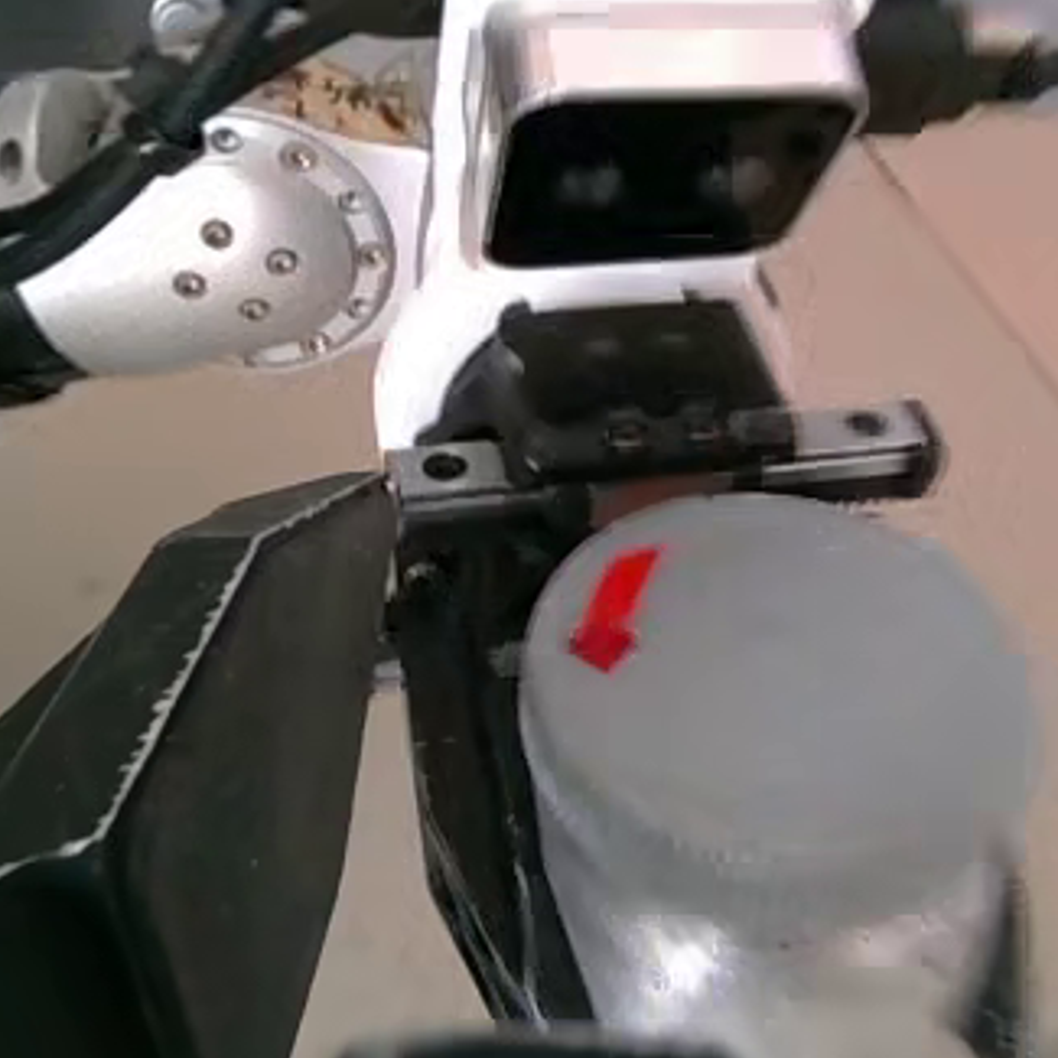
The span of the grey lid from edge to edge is 45 mm.
